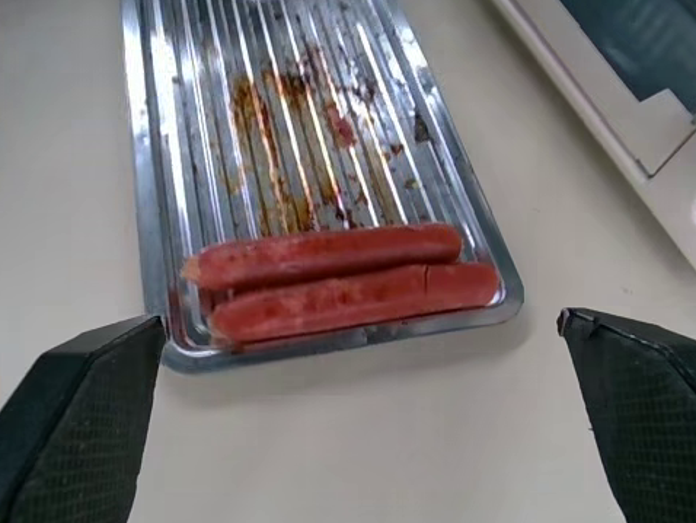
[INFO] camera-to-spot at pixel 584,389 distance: 0.097 metres
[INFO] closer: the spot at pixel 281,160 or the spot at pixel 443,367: The spot at pixel 443,367
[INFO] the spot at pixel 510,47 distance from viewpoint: 0.346 metres
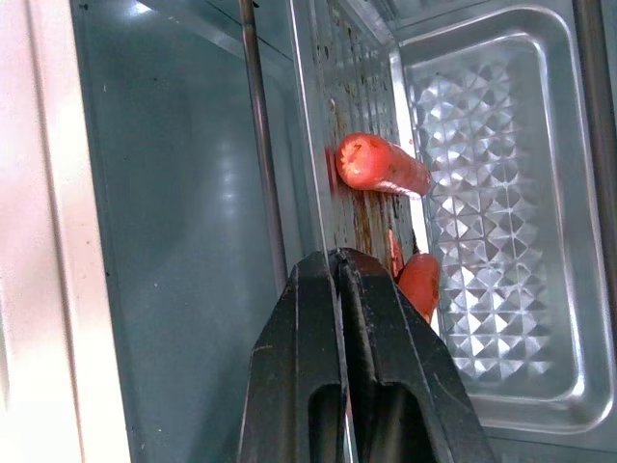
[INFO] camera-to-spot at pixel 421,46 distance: 0.232 metres
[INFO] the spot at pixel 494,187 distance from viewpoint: 0.235 metres
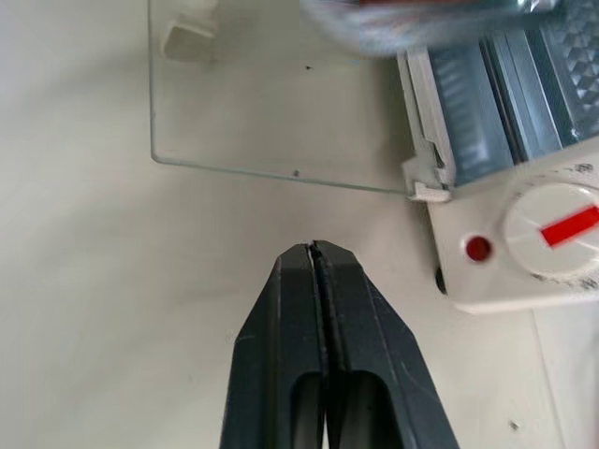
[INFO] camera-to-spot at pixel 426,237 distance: 0.231 metres
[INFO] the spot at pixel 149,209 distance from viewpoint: 0.145 metres
